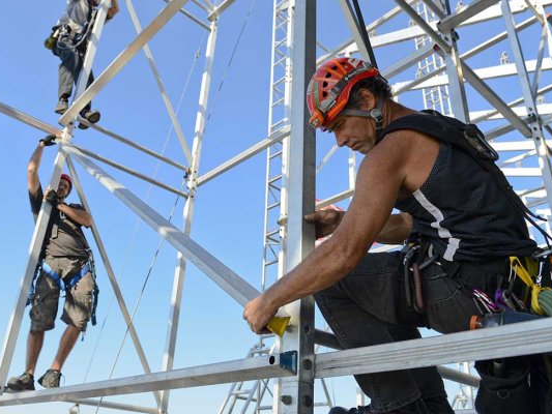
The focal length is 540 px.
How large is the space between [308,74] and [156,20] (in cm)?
203

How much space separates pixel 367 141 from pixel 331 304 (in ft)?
2.19

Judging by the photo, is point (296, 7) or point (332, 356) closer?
point (332, 356)

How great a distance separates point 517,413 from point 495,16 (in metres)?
7.14

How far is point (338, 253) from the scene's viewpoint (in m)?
1.75

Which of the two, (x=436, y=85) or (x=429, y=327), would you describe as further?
(x=436, y=85)

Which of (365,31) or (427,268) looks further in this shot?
(365,31)

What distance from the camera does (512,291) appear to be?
1795 mm

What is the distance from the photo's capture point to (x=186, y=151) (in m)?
6.02

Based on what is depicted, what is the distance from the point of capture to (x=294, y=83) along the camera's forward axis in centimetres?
243

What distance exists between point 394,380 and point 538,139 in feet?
14.1

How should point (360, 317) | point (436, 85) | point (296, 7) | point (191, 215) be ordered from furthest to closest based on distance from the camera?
1. point (436, 85)
2. point (191, 215)
3. point (296, 7)
4. point (360, 317)

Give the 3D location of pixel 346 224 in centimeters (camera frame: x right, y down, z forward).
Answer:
(23, 6, 176)

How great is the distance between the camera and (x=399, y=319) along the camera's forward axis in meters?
2.10

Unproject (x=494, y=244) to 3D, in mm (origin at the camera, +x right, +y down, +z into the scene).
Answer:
(729, 126, 1838)

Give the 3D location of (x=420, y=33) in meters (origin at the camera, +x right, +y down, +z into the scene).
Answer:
(2.07, -2.48, 7.82)

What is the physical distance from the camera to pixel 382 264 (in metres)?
2.11

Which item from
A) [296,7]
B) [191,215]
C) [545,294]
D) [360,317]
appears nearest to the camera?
[545,294]

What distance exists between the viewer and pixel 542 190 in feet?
35.1

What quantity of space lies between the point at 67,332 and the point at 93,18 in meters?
3.40

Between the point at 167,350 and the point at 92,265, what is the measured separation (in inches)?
46.0

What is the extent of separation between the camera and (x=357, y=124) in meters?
2.20

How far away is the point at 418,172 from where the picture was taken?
189cm
